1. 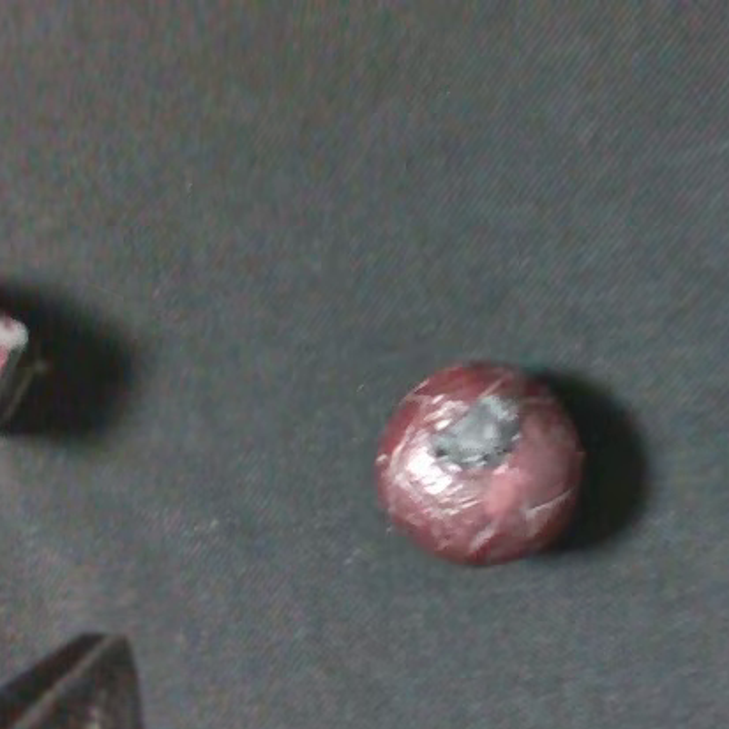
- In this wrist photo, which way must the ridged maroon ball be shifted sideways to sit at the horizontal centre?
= left
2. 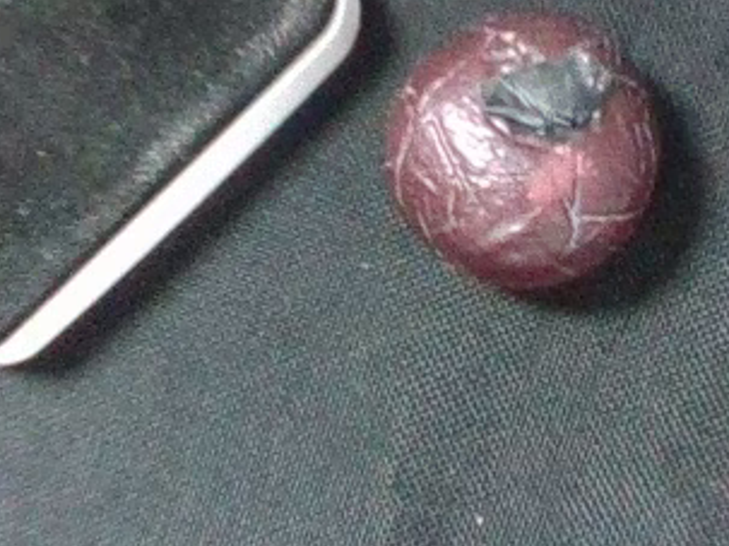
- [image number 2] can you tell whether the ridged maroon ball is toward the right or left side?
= right
